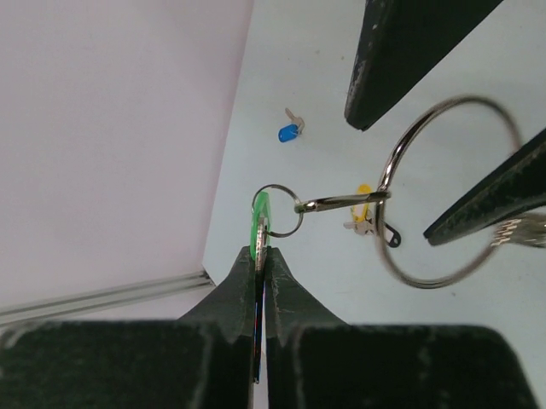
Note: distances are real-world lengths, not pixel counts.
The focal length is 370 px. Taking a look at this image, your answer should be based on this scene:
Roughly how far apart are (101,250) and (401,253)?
570mm

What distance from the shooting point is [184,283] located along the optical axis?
0.866 metres

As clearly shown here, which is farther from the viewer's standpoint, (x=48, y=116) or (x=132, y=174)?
(x=132, y=174)

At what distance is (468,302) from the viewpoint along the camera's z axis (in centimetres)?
37.3

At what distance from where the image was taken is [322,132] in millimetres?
523

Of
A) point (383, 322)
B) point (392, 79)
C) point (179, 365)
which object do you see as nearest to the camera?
point (179, 365)

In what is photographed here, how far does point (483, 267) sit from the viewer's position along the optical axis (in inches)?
14.12

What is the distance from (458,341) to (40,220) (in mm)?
726

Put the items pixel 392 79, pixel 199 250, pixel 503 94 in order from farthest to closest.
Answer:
1. pixel 199 250
2. pixel 503 94
3. pixel 392 79

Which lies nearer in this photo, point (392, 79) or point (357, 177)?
point (392, 79)

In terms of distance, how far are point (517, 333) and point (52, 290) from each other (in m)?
0.752

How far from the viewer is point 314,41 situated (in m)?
0.523

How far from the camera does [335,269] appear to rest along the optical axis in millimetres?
520

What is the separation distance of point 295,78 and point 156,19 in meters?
0.240

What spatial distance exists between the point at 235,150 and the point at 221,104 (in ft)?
0.303

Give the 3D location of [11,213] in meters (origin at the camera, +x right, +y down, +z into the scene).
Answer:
(-0.433, 0.015, 0.596)

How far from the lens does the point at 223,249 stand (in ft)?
2.572

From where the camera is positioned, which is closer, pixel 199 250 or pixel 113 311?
pixel 113 311

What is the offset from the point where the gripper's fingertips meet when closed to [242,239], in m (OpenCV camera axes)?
(-0.055, 0.048, 0.568)

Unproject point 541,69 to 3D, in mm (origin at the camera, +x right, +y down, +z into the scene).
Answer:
(226, -114, 311)

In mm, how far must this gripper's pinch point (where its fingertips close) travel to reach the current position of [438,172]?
304

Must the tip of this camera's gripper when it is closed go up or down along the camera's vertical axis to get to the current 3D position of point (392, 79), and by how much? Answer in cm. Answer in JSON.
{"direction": "up", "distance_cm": 5.9}

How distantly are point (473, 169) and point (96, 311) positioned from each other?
0.724 m

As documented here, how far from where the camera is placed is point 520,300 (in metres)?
0.334

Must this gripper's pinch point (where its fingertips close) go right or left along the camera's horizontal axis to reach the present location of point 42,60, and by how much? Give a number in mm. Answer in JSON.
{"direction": "left", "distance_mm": 327}

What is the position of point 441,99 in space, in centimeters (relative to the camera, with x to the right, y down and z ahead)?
(17.5, -10.9, 38.2)

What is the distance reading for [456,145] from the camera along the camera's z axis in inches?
14.65
